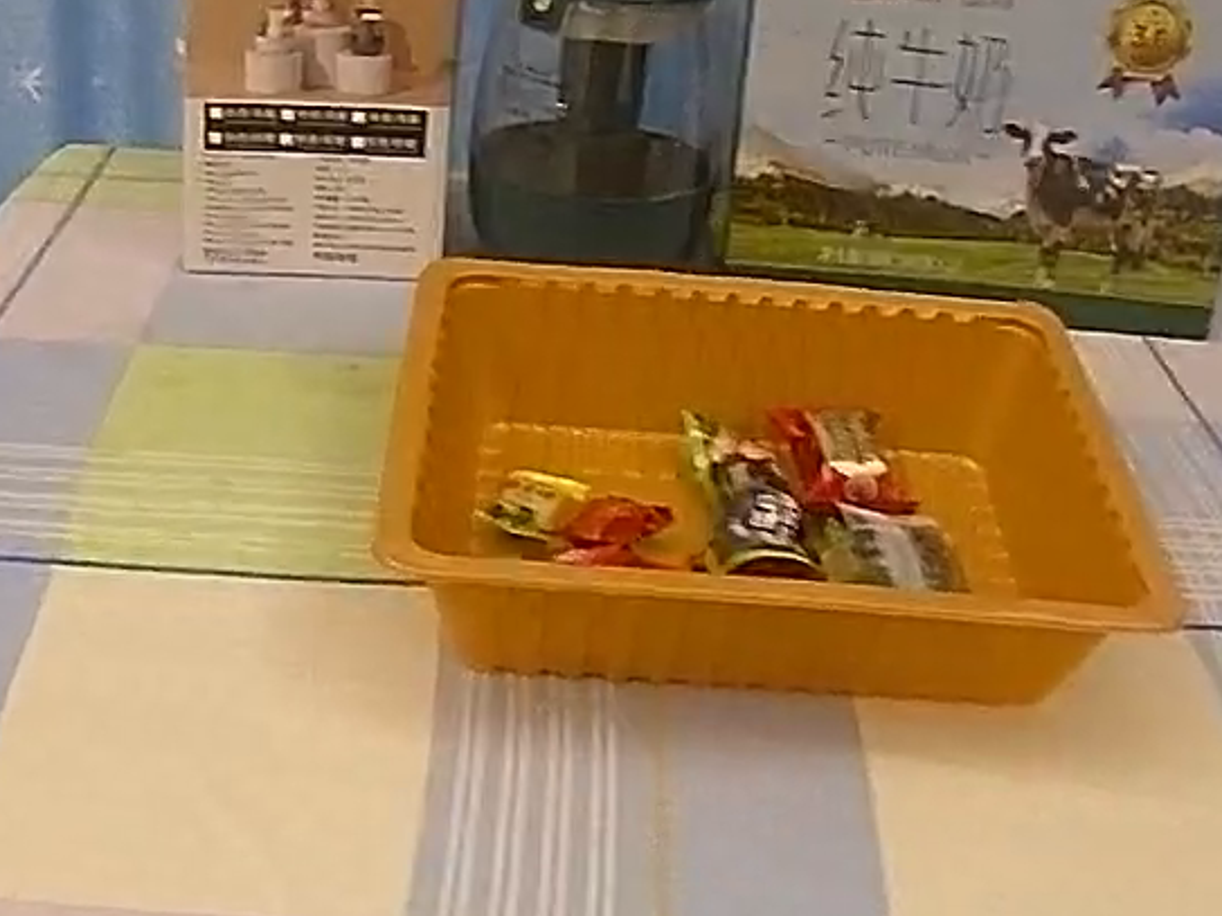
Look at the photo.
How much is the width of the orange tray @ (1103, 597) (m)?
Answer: 0.276 m or so.
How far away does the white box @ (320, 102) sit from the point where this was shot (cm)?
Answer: I'd estimate 79.2 cm.
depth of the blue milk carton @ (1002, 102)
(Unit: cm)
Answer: Roughly 80.1 cm from the viewpoint.
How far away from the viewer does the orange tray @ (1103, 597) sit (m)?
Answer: It's 0.589 m away.
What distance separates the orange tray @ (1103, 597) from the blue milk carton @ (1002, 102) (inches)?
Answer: Straight line: 12.9 in.
